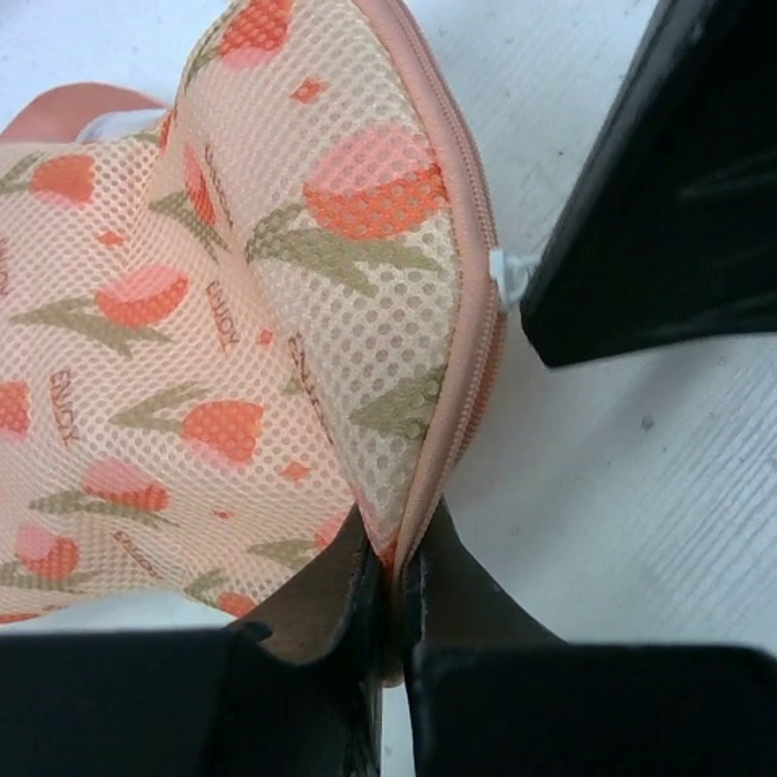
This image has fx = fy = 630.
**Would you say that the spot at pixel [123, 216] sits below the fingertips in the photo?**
No

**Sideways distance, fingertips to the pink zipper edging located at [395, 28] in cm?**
Left: 0.2 centimeters

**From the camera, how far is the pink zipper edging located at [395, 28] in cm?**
12.2 centimeters

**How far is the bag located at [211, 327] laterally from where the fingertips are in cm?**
Left: 5.9 centimeters

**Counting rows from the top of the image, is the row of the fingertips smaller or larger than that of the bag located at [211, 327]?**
Larger

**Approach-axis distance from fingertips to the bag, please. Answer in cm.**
5.3 centimeters

